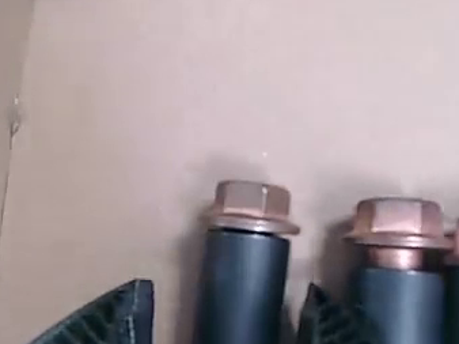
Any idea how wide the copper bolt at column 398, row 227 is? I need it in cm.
1.9 cm.

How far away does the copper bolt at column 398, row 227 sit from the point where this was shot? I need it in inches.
5.2 in.

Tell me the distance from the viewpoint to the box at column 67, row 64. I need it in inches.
7.1 in.

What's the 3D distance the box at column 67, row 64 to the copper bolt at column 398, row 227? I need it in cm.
10.6 cm.

